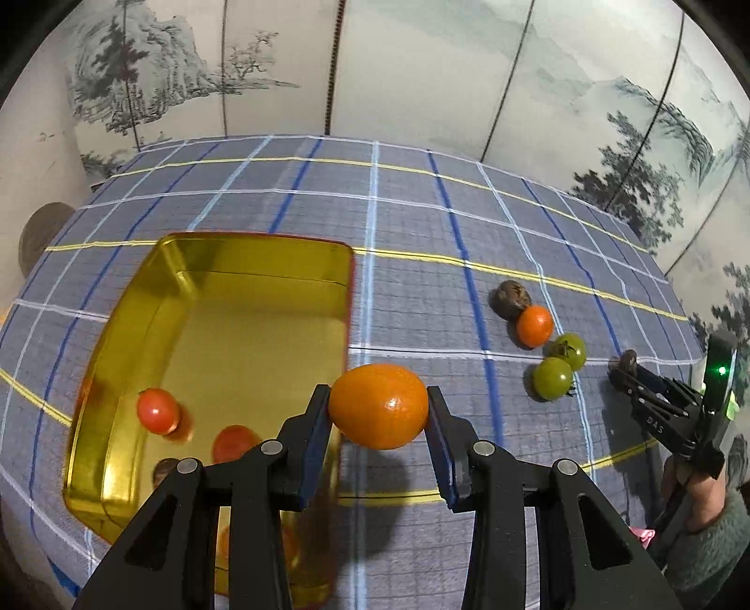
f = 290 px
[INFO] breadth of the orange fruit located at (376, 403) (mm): 37
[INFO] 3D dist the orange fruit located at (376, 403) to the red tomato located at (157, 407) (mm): 145
